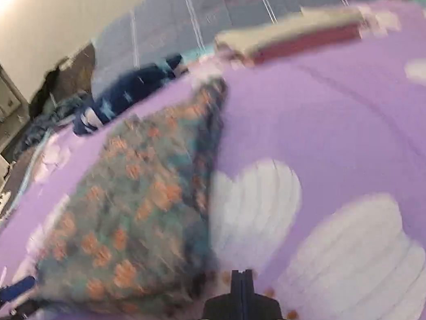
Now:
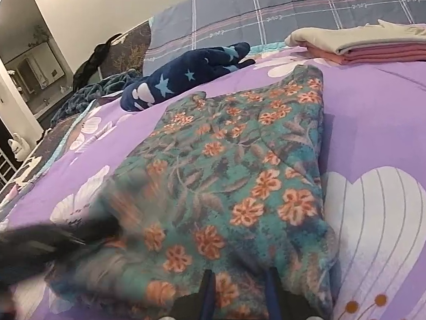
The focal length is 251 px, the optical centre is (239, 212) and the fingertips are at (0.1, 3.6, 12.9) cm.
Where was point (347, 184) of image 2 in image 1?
[229, 179]
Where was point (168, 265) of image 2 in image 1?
[96, 263]
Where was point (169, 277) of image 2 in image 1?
[98, 272]
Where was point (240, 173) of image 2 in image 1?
[145, 184]
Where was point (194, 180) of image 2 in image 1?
[118, 198]
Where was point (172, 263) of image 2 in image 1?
[99, 261]
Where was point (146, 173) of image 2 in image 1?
[87, 197]
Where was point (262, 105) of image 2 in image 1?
[170, 124]
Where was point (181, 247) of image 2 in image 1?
[105, 247]
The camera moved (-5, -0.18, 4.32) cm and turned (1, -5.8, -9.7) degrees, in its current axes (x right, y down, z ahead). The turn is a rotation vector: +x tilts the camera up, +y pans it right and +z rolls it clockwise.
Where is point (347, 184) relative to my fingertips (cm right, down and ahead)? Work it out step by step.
Match in image 1: (229, 179)
Lens distortion: too large to triangulate
Depth by eye ~ 14.2 cm
Right of the camera ~ 6.6 cm
Down from the camera ~ -1.7 cm
Offset = (right, down, depth) - fingertips = (6.6, -1.7, 14.2) - (0.1, 3.6, 12.9) = (6.5, -5.3, 1.3) cm
Between the fingers? no
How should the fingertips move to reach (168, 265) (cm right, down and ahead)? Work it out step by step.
Match in image 1: (96, 263)
Lens distortion: too large to triangulate
Depth by eye ~ 14.0 cm
Right of the camera ~ -4.2 cm
Down from the camera ~ 3.1 cm
Offset = (right, down, depth) - fingertips = (-4.2, 3.1, 14.0) - (0.1, 3.6, 12.9) = (-4.3, -0.5, 1.1) cm
Between the fingers? maybe
